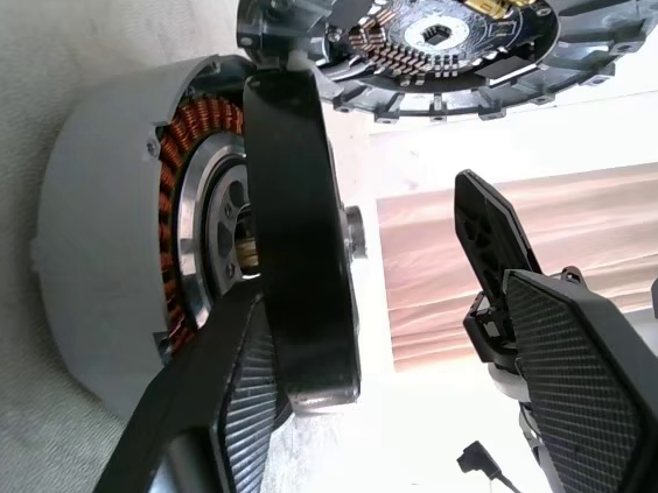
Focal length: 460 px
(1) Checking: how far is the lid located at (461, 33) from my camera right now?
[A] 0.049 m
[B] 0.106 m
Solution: [B]
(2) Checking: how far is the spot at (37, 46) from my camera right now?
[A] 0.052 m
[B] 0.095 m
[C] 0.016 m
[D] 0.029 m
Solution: [B]
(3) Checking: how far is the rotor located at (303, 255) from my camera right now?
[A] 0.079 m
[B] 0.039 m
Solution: [A]
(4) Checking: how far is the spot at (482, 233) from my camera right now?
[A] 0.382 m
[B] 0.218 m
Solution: [B]
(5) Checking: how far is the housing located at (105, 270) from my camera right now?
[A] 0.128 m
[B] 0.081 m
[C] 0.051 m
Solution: [B]
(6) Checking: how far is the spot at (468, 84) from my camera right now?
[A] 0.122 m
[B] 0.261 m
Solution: [A]
